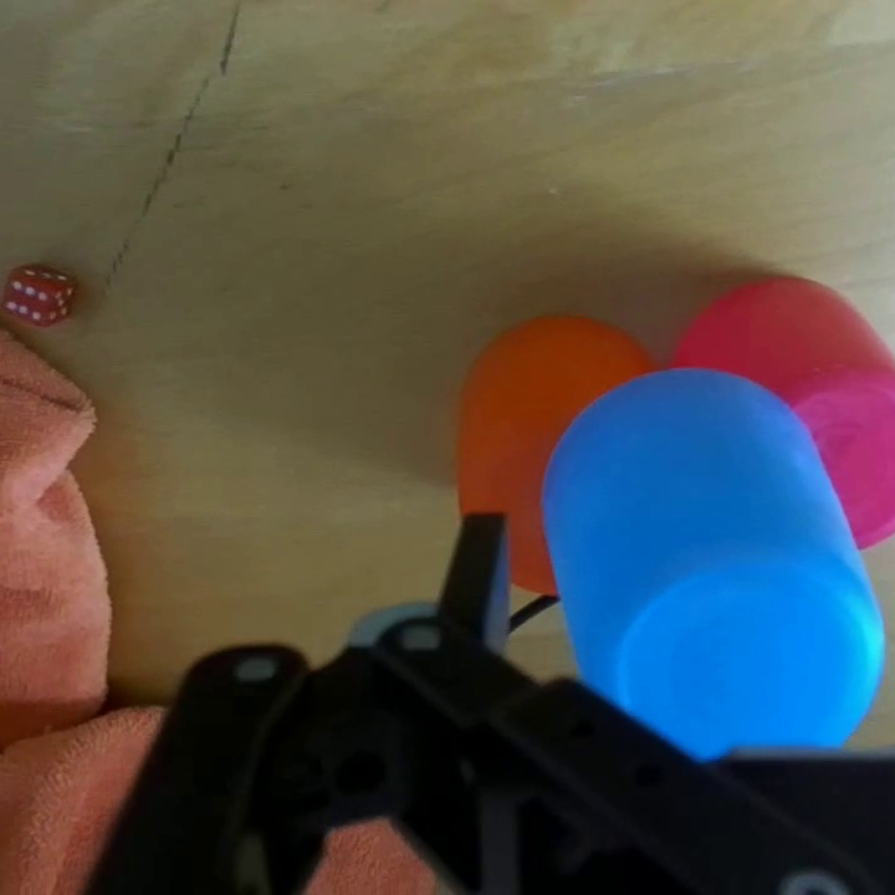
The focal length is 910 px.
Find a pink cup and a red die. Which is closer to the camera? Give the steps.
Pink cup: at (875, 429), depth: about 24.0 cm
Red die: at (39, 295), depth: about 29.5 cm
Comparison: 24.0 < 29.5
Closer: pink cup
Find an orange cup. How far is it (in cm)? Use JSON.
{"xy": [521, 410], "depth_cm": 25.2}
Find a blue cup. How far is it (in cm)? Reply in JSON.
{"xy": [720, 547], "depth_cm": 16.4}
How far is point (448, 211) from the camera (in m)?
0.303
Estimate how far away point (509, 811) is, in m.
0.096
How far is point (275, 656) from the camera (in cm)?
10.9
